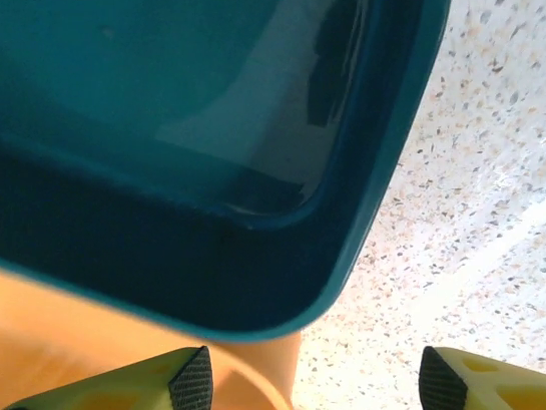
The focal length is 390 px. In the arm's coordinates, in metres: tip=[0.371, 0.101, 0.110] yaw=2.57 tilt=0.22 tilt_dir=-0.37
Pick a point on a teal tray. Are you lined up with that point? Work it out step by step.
Teal tray: at (198, 134)
Where the gripper would land: (337, 286)
Offset right in the image ≈ -0.073 m
Offset up in the image ≈ 0.026 m
Image right, in the arm's axes = (cos(yaw), sin(yaw)) = (cos(2.57), sin(2.57)) = (-0.841, 0.541)
Image up, in the arm's axes = (-sin(yaw), cos(yaw)) = (-0.541, -0.841)
Move = offset right × image right + offset up × image up = -0.073 × (-0.841, 0.541) + 0.026 × (-0.541, -0.841) = (0.047, -0.061) m
Target = tip + move = (0.371, 0.101) + (0.047, -0.061) = (0.418, 0.040) m
Length of the move = √(0.047² + (-0.061)²) = 0.077 m
Lined up (within 0.02 m)? 0.077 ≥ 0.02, so no
